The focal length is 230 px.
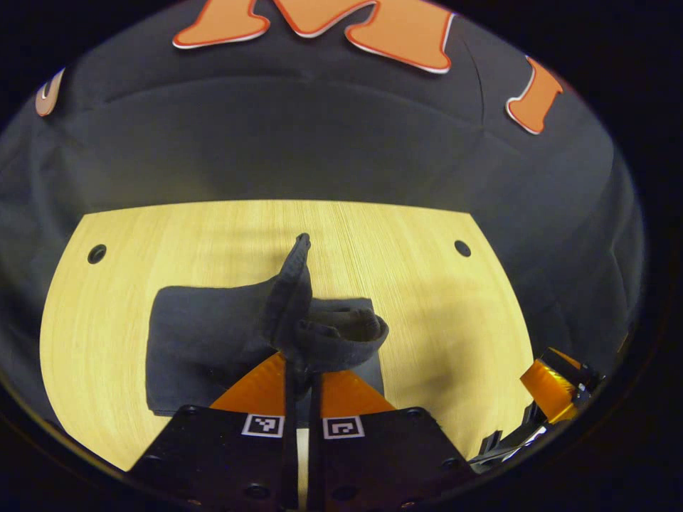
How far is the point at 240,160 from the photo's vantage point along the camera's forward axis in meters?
0.336

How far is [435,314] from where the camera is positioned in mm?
384

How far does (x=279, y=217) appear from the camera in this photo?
429 mm

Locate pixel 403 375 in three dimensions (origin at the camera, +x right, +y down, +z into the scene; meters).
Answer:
(0.106, 0.210, 0.303)

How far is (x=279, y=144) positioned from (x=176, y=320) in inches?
13.93

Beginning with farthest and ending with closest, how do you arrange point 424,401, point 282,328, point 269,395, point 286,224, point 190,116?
point 286,224 > point 424,401 > point 190,116 > point 282,328 > point 269,395

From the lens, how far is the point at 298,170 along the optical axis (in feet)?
1.268

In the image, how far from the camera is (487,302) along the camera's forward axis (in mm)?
438

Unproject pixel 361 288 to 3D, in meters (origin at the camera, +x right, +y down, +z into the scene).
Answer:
(0.034, 0.062, 0.380)

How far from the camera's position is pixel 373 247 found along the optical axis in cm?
44.5

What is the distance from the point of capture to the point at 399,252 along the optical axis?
1.491 feet

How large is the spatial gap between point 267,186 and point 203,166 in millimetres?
135

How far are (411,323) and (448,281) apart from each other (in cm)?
15.0

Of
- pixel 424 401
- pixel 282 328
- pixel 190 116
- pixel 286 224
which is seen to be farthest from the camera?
pixel 286 224

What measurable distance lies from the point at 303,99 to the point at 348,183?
215mm

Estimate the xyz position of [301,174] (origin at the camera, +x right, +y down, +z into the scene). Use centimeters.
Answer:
(-7.1, -17.4, 39.7)

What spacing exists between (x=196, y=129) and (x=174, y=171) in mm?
111

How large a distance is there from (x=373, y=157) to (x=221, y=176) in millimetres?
283

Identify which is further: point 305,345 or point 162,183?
point 162,183

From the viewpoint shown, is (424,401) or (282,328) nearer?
(282,328)

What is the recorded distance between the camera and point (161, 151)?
0.853ft

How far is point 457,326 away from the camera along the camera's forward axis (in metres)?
0.380

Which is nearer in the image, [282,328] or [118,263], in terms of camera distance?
[282,328]
